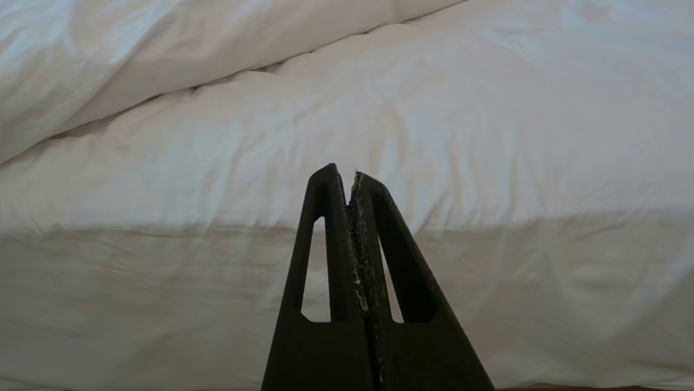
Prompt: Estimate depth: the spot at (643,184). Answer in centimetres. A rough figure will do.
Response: 37 centimetres

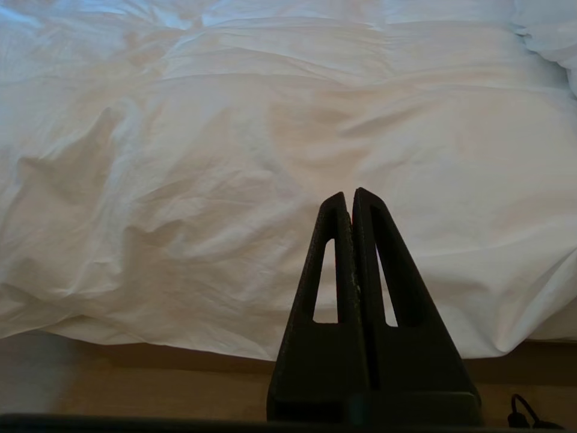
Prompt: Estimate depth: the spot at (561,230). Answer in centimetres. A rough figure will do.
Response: 30 centimetres

